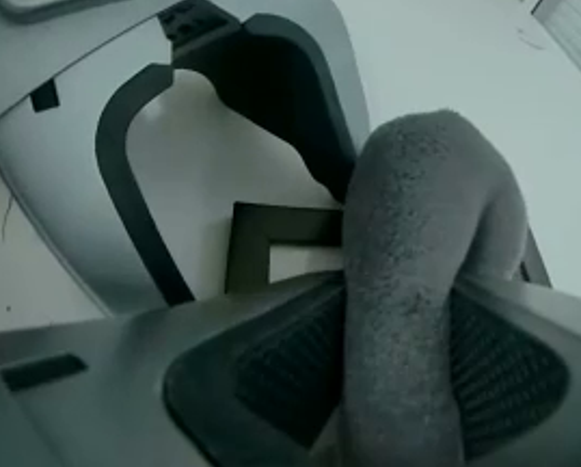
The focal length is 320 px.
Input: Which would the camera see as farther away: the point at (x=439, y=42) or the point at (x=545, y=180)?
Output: The point at (x=439, y=42).
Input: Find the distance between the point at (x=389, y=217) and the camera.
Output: 8.9 cm.
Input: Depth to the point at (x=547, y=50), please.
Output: 28.9 cm.
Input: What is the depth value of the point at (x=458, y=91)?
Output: 21.1 cm.
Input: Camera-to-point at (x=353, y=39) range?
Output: 21.6 cm.
